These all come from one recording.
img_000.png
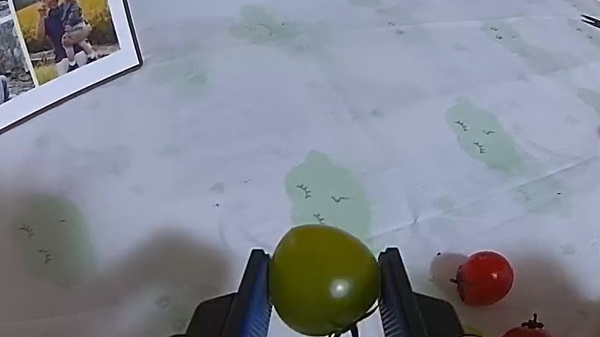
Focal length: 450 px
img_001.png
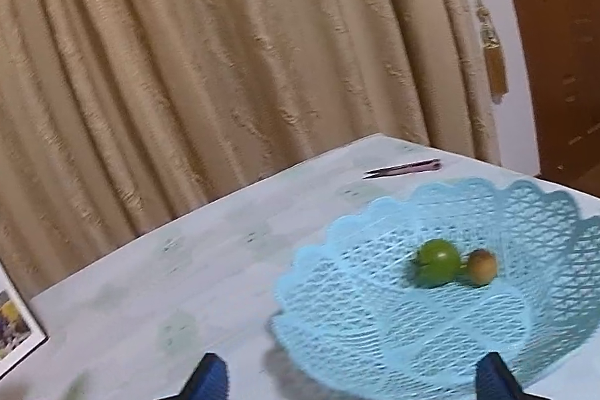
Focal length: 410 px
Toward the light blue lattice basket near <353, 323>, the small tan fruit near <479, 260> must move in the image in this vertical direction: down.
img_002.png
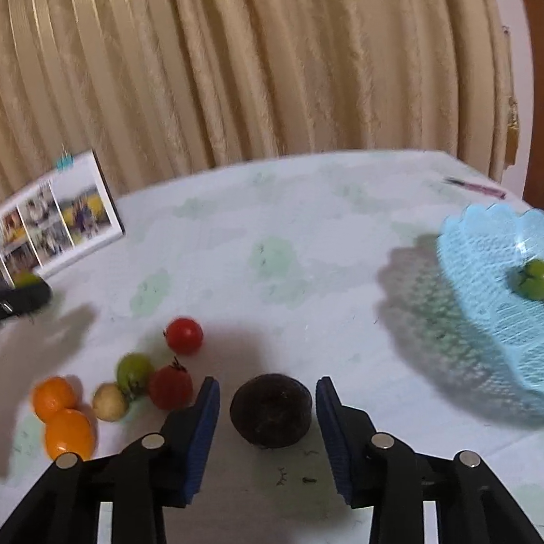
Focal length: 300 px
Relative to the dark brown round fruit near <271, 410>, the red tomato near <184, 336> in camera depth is farther.
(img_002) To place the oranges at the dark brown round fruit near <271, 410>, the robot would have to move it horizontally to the right in the image.
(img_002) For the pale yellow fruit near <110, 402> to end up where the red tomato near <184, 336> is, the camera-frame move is 0.043 m to the right, 0.041 m up and 0.035 m forward.
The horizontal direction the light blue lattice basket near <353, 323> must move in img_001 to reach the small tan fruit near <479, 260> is right.
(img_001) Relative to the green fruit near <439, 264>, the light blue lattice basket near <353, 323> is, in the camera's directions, 0.061 m to the left, 0.042 m down and 0.004 m back.
